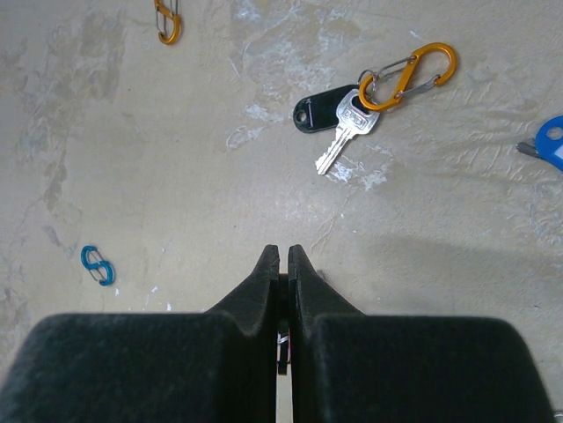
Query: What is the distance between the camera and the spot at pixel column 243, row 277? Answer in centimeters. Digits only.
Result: 24.7
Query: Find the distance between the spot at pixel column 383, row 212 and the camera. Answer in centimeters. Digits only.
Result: 19.6
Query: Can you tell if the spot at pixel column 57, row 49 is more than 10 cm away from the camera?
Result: yes
